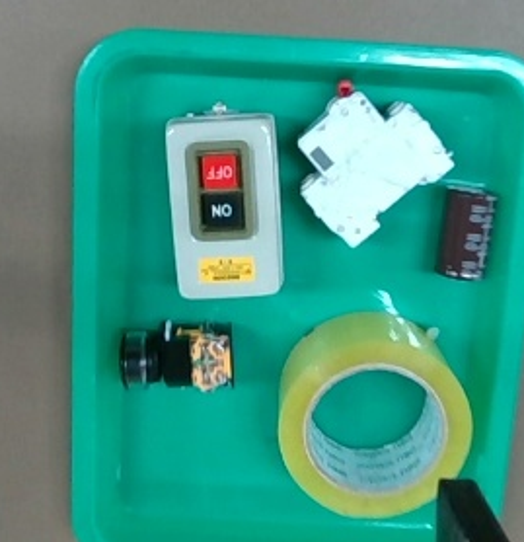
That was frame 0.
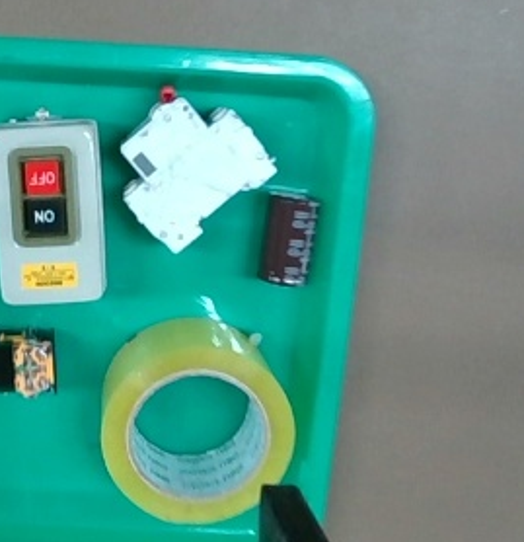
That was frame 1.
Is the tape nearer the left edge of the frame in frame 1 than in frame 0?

Yes

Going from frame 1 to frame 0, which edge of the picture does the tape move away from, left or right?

Left

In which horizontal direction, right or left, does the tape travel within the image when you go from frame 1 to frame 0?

Right

